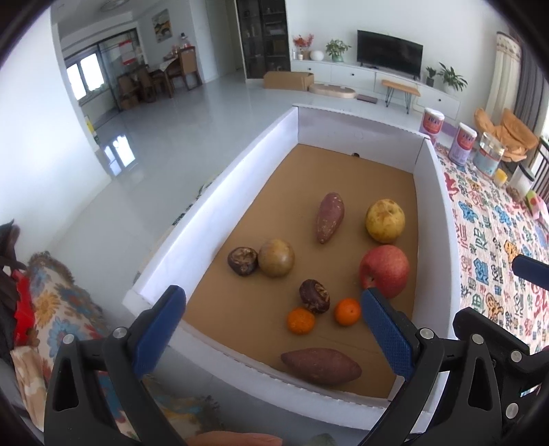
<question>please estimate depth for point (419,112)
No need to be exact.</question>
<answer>6 feet</answer>
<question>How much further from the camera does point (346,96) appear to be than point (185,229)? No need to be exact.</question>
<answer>6 feet</answer>
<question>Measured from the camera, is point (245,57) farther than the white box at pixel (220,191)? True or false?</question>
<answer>true</answer>
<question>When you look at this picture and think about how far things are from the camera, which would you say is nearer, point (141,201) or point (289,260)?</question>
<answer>point (289,260)</answer>
